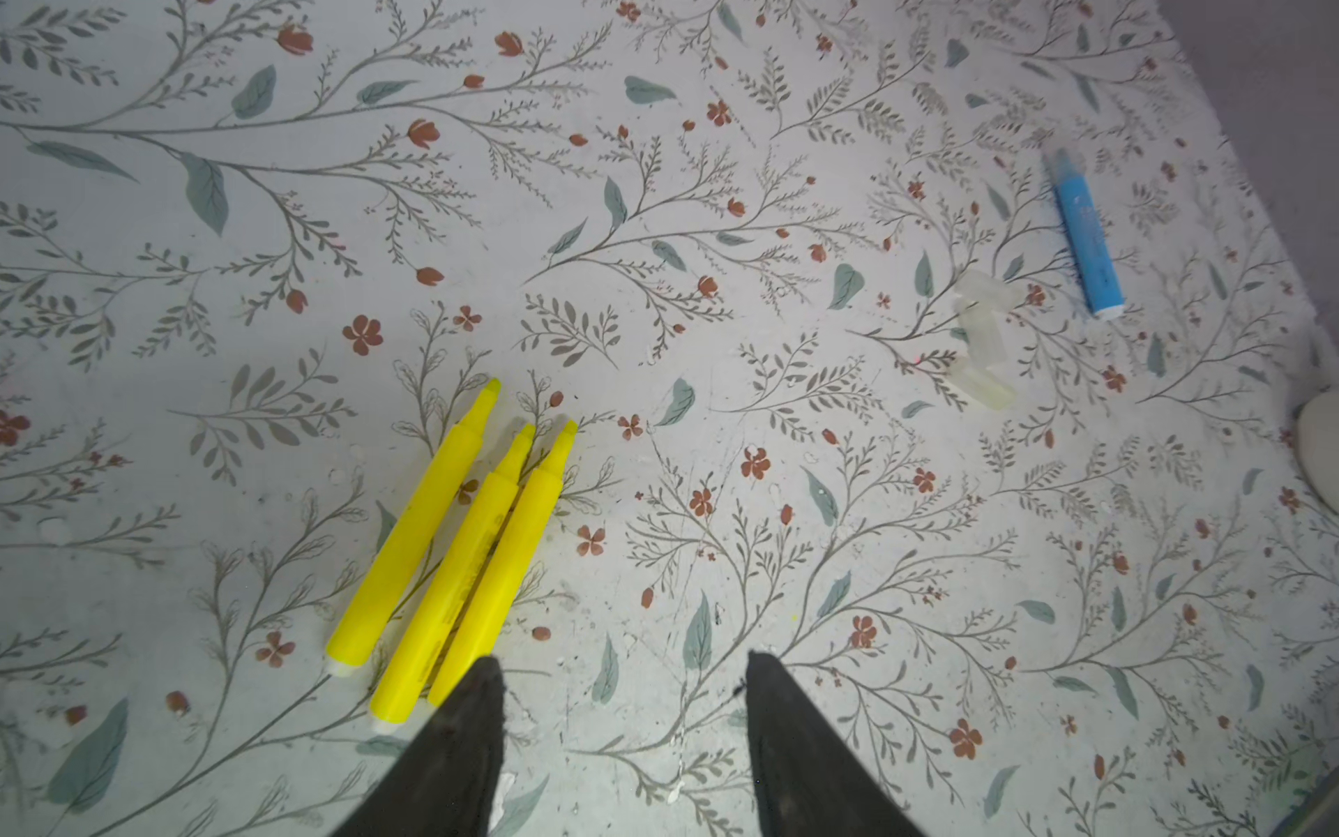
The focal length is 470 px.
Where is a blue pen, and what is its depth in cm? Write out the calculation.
Position in the image: (1104, 294)
Opposite edges: (1057, 141), (1111, 318)
Size in pixels = √((1111 - 1057)² + (318 - 141)²) = 185 px
Actual size ≈ 12.9 cm
Depth = focal length · actual size / size in pixels = 470 · 12.9 / 185 = 32.8 cm
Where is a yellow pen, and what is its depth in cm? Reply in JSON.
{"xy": [369, 612], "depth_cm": 17.5}
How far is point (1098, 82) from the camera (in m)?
0.364
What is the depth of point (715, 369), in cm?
24.1
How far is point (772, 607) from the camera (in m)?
0.223
